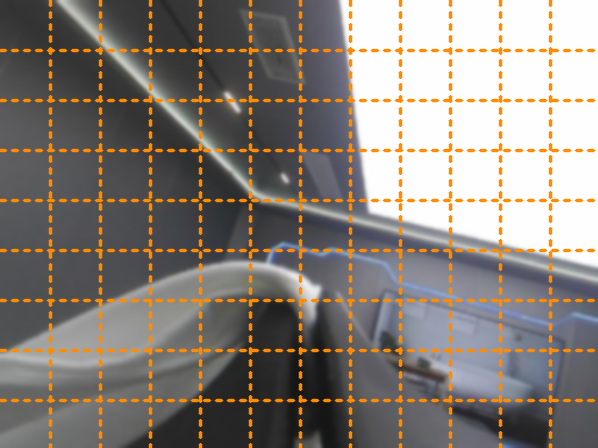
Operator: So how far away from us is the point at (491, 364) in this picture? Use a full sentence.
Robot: The photo places the point at (491, 364) at a depth of 5.76 metres.
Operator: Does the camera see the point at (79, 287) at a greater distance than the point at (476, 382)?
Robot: No
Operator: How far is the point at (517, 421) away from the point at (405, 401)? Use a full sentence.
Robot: A string stretched from the point at (517, 421) to the point at (405, 401) would measure 6.44 metres.
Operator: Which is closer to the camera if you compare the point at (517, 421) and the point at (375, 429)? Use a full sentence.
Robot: In the depth comparison of the point at (517, 421) and the point at (375, 429), the closer one is the point at (375, 429).
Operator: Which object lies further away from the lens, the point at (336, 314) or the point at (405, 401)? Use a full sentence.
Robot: Of the point at (336, 314) and the point at (405, 401), the one sitting further away is the point at (336, 314).
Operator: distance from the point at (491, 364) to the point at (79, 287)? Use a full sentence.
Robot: Between the point at (491, 364) and the point at (79, 287), the distance is 4.80 metres.
